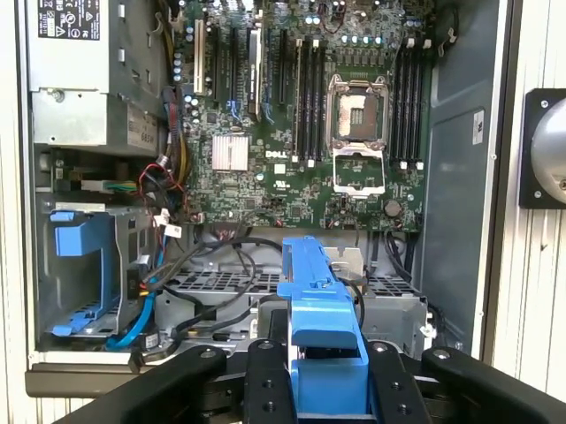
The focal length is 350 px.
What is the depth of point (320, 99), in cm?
43.9
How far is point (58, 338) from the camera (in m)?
0.32
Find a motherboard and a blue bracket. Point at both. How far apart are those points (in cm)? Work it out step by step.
Motherboard: at (305, 96), depth ≈ 43.9 cm
Blue bracket: at (329, 386), depth ≈ 10.0 cm
Offset across the image ≈ 20.0 cm
Depth offset = 43.9 - 10.0 = 33.9 cm
Total distance = sqrt(offset across the image^2 + depth offset^2) = sqrt(20.0^2 + 33.9^2) = 39.4 cm
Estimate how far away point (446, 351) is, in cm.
11.2
